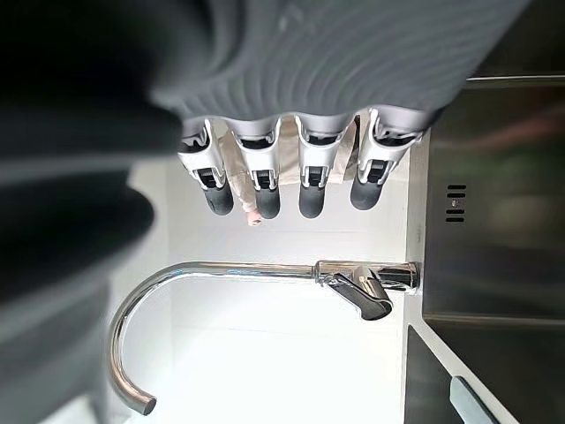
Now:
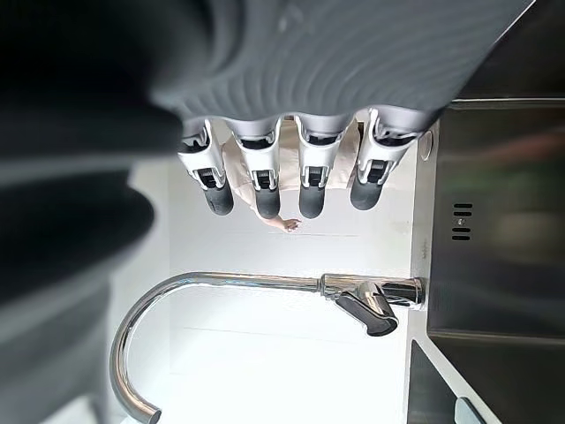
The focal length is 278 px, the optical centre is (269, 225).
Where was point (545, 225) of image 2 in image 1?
[540, 209]
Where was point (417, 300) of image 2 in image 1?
[412, 284]
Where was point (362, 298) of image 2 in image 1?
[357, 282]
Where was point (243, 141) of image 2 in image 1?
on the gripper
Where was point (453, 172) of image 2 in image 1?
[447, 157]
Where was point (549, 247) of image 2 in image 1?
[544, 231]
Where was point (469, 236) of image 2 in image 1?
[463, 217]
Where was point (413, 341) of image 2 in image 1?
[409, 326]
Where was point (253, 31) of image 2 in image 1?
on the gripper
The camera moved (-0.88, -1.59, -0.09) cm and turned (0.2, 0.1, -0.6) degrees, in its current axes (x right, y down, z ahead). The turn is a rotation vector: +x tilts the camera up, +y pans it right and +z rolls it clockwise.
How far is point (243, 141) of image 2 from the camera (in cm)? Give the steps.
In image 1: it moves with the camera, so can't triangulate
Depth by eye ≈ 10.0 cm
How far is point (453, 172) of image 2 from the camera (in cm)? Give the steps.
In image 1: (447, 157)
Lens distortion: small
Corrected for the turn = (447, 157) rotated by (-0.2, -0.1, 0.6) degrees = (447, 160)
Parallax in y = 160 − 172 = -12 px
Pixels from centre = 160 − 225 = -65 px
Depth = (focal length × move down − pixels from centre × move ahead) ÷ parallax = (278 × (-1.59) − (-65) × (-0.09)) ÷ (-12) = (-442.02 − 5.85) ÷ (-12) = -447.87 ÷ (-12) = 37.3 cm
